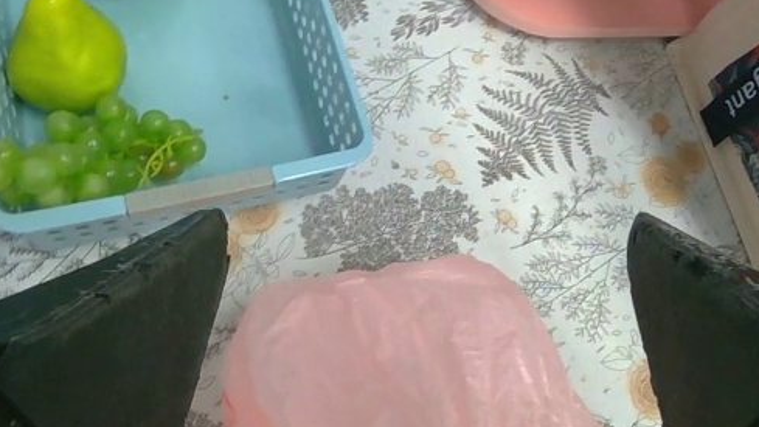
Moving sideways at a steady speed, the pear at (69, 48) would exit the picture quickest by heading which way, right or left?
left
In a per-half count of items, which half's total, left or right, does the pear at (69, 48) not add to?
right
